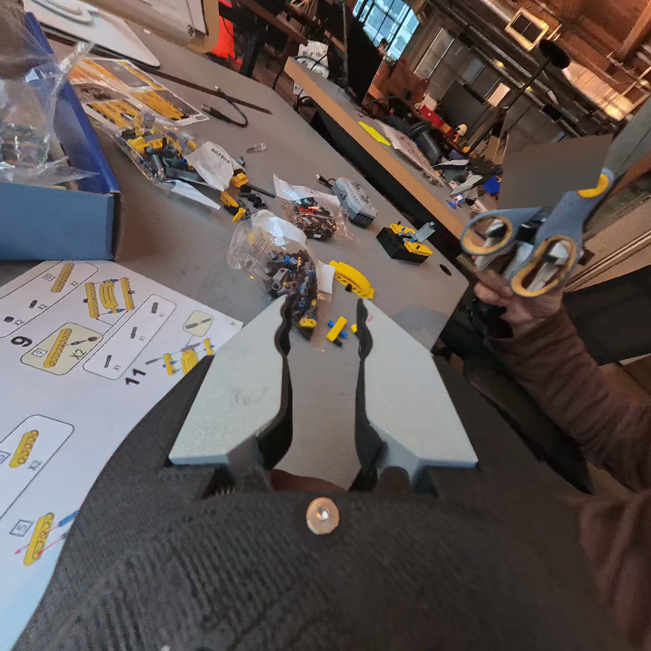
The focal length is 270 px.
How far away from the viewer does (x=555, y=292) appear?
323mm

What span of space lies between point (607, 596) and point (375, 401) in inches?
11.44

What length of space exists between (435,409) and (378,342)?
3.2cm

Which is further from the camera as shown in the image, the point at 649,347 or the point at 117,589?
the point at 649,347

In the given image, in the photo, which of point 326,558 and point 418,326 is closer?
point 326,558

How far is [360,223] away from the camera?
0.505 metres

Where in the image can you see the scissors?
(528, 243)

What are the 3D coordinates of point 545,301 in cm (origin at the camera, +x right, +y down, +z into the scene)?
(27.2, -2.9, 33.7)

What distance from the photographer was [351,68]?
820 millimetres

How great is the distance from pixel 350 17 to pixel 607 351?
1289mm

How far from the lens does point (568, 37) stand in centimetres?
474.1

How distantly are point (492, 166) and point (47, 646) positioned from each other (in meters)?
1.026

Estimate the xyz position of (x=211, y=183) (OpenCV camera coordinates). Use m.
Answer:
(-0.117, -0.145, 0.279)

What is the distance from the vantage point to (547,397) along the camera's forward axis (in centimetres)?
40.7

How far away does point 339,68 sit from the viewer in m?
2.835

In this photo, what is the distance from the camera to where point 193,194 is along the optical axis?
27.6cm

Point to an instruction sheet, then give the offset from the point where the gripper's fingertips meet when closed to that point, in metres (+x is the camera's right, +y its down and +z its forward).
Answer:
(88, 334), offset (-0.139, 0.020, 0.008)

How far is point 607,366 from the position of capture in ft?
13.447

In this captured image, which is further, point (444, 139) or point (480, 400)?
point (444, 139)

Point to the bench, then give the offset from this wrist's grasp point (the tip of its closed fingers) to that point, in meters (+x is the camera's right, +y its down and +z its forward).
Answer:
[317,398], offset (-0.007, 0.075, 0.072)
